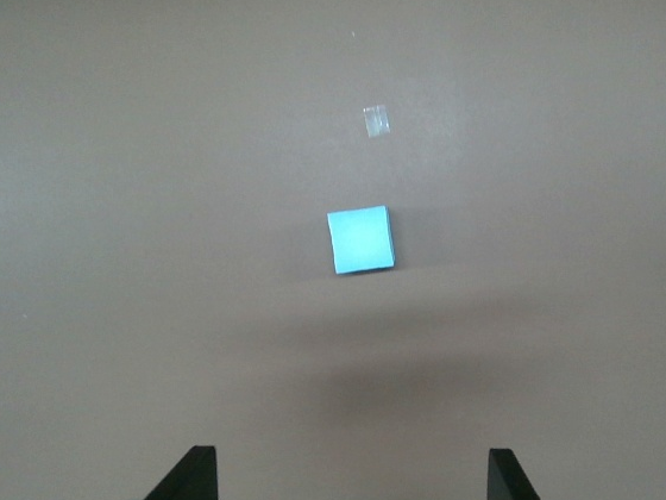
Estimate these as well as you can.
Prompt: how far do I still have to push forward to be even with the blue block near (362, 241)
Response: roughly 30.3 cm

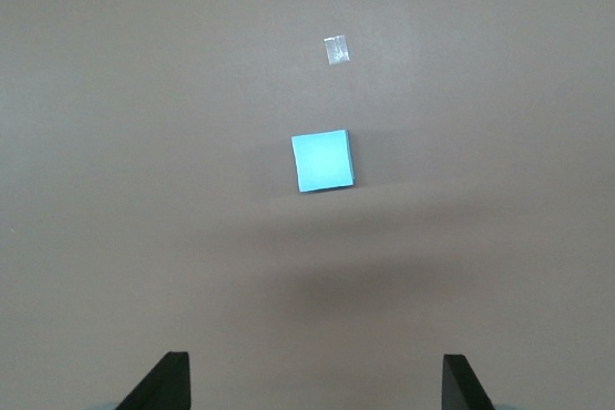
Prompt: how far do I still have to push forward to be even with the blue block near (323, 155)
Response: roughly 30.7 cm

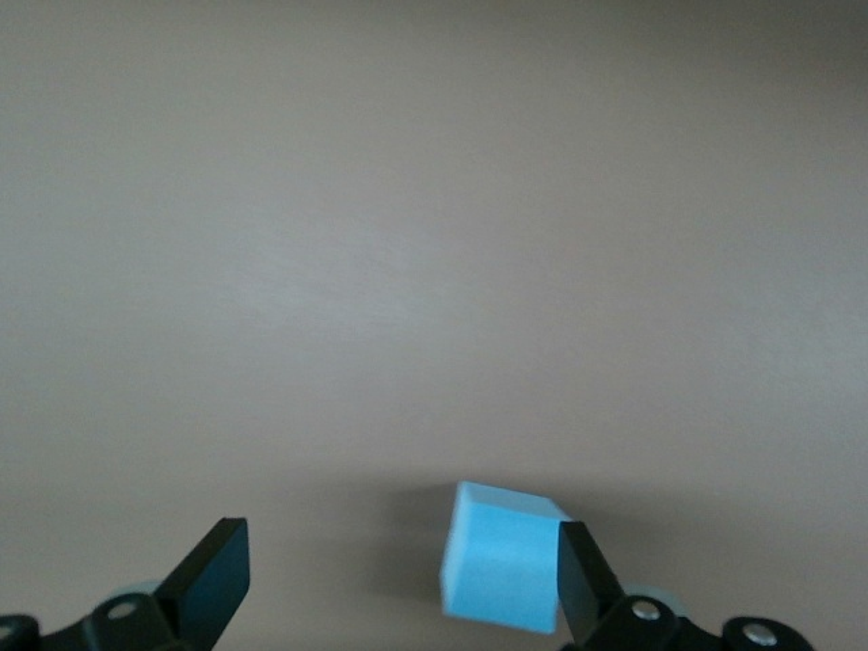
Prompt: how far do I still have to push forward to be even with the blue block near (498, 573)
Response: roughly 12.3 cm

